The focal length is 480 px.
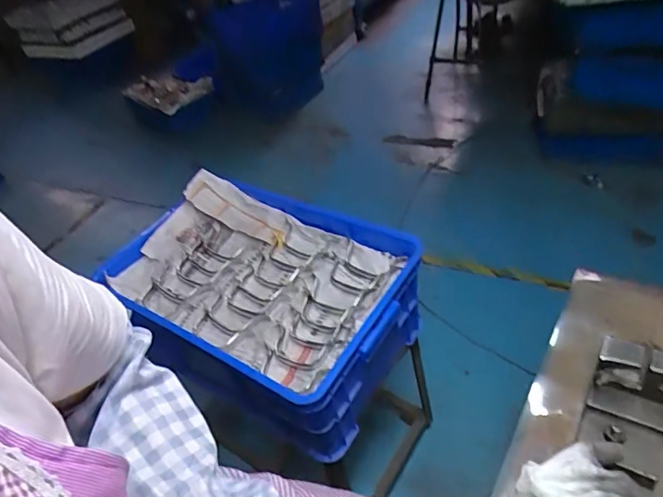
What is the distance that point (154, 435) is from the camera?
0.35 meters

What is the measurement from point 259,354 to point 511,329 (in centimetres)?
95.4

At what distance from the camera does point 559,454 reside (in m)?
0.37

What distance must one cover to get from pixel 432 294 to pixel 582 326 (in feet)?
3.25

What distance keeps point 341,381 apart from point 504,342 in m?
0.89

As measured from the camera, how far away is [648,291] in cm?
55.9

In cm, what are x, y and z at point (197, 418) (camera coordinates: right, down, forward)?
(-10.5, 13.4, 37.6)

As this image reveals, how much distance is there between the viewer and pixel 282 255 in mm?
925

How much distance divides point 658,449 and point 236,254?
72.0 centimetres

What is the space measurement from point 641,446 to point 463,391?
98.2 centimetres

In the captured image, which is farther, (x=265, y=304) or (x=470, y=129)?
(x=470, y=129)

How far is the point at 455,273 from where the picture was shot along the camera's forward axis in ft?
5.41

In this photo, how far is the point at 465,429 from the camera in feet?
4.12

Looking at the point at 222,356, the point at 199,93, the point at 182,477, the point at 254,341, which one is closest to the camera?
the point at 182,477

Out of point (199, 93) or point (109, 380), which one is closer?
point (109, 380)

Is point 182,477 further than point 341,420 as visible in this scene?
No

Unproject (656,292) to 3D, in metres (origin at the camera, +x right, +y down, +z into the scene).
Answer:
(0.379, 0.052, 0.559)

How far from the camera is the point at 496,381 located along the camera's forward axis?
136.7 centimetres

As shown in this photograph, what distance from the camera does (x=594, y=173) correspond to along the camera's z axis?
197.2cm

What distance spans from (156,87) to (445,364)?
2.15m

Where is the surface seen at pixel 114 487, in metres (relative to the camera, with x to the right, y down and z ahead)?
(-0.110, 0.122, 0.245)

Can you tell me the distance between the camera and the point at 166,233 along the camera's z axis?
0.95 metres

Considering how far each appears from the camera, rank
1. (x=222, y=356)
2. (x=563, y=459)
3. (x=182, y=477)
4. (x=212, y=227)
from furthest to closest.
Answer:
1. (x=212, y=227)
2. (x=222, y=356)
3. (x=563, y=459)
4. (x=182, y=477)
